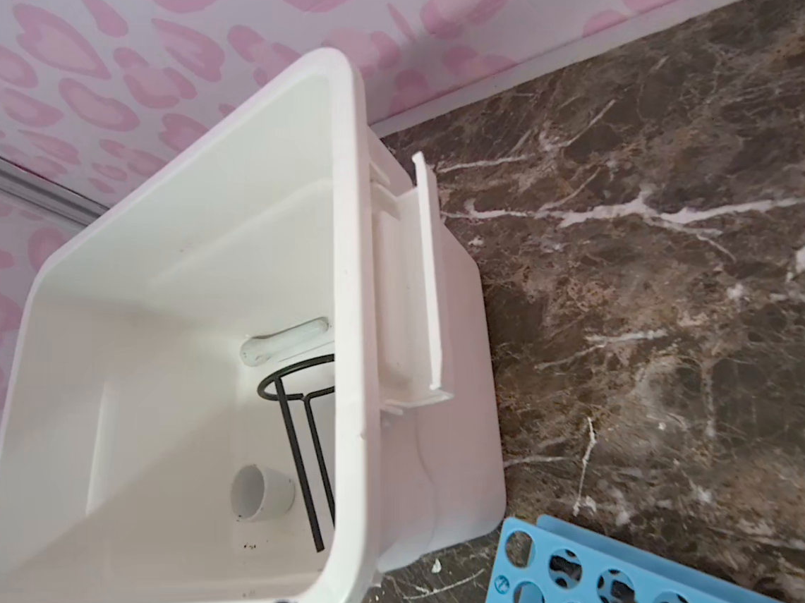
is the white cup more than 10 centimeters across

No

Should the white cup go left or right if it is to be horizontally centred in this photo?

Right

